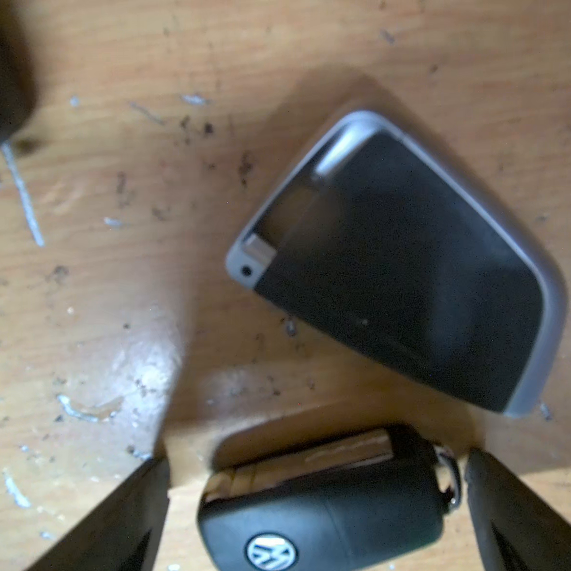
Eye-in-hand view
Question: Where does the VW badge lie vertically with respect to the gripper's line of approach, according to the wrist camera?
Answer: 7 mm down

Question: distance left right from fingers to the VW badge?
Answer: 11 mm to the left

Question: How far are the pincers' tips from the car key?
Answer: About 15 mm

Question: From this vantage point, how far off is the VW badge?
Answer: About 84 mm

